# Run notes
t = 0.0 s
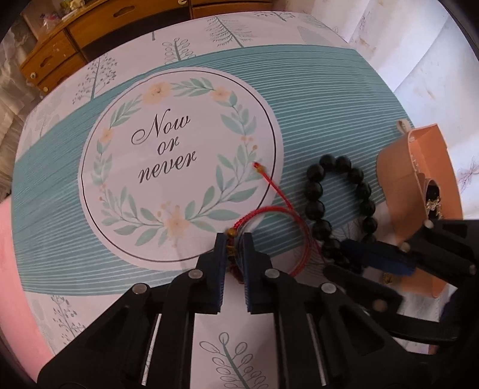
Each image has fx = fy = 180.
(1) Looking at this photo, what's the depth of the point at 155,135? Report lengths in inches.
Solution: 6.0 inches.
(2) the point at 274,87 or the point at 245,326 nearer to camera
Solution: The point at 245,326.
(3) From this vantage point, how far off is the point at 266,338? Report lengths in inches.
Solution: 4.4 inches.
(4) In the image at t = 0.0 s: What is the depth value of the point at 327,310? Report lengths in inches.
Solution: 2.1 inches.
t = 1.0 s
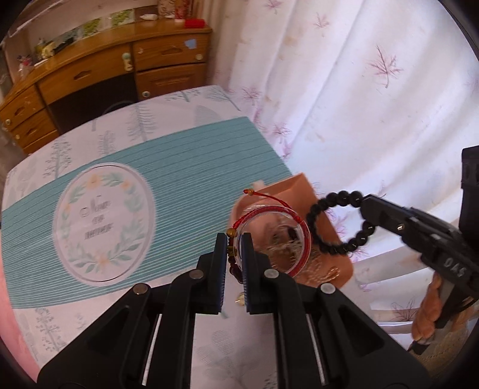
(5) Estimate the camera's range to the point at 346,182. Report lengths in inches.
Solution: 14.5 inches.
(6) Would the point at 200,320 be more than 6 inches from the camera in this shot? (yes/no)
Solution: Yes.
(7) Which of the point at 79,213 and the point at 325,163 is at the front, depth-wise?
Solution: The point at 79,213.
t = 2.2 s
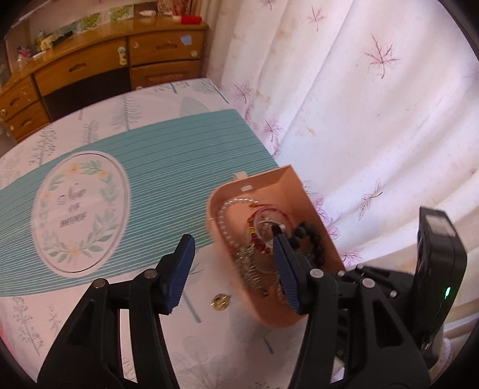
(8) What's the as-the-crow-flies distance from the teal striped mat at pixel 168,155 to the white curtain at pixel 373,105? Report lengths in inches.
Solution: 13.7 inches.
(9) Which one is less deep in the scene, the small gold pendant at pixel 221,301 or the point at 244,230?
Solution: The small gold pendant at pixel 221,301.
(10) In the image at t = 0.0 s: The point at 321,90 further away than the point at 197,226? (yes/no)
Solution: Yes.
